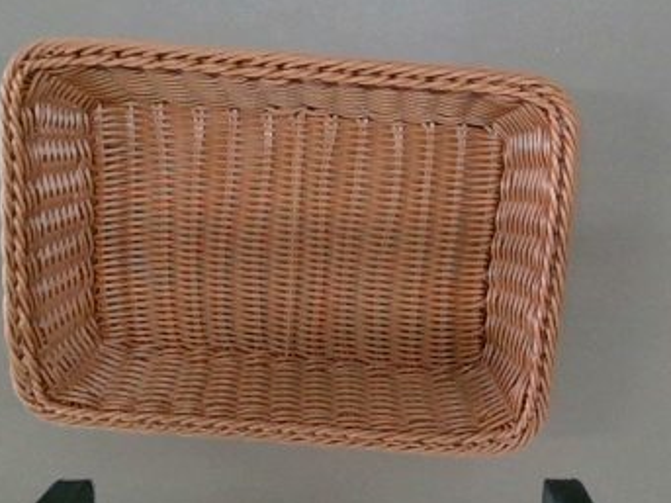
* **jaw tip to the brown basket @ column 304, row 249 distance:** 0.356m
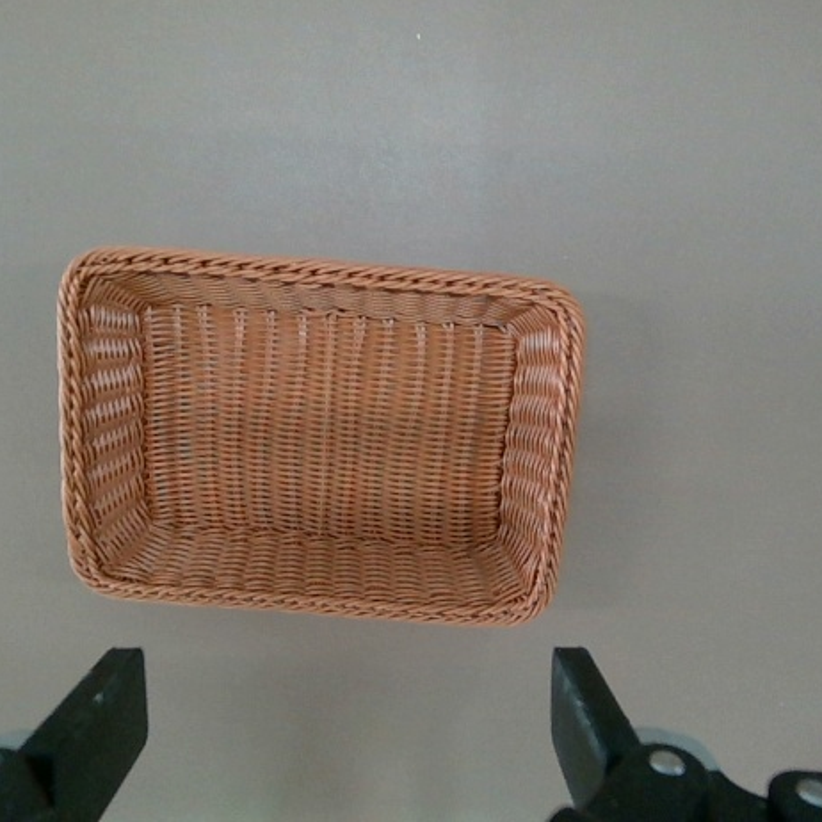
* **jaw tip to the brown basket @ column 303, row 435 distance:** 0.358m
